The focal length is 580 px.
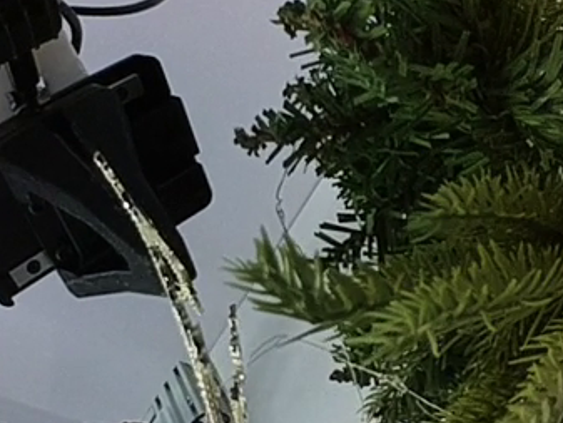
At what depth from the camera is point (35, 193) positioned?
0.574ft

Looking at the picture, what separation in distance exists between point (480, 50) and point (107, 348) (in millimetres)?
713

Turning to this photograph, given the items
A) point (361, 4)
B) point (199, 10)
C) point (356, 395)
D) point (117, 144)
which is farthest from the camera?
point (199, 10)

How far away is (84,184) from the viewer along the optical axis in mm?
166

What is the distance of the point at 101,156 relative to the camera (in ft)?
0.563

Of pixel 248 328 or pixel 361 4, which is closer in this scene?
pixel 361 4

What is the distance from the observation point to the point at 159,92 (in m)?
0.230

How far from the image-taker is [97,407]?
0.776m

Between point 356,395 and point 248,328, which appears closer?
point 356,395

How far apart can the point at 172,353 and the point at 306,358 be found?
24.7 centimetres

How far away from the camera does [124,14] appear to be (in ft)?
1.945

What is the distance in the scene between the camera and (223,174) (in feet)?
2.325

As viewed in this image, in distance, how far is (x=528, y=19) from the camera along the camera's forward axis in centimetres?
13.0

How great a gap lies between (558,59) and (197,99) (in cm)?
57.0

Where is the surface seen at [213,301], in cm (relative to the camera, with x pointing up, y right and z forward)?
(-12.2, -9.3, 76.9)

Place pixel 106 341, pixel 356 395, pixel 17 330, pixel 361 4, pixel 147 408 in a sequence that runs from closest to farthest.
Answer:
pixel 361 4 → pixel 356 395 → pixel 17 330 → pixel 106 341 → pixel 147 408

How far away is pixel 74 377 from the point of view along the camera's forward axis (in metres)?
0.744

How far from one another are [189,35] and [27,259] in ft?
1.545

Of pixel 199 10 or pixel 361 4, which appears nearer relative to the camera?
pixel 361 4

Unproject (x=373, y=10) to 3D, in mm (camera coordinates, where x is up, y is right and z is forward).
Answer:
(49, 22, 134)

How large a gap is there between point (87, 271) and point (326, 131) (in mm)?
97

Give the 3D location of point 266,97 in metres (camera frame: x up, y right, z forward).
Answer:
(0.139, -0.018, 0.695)

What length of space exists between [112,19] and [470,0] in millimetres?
537
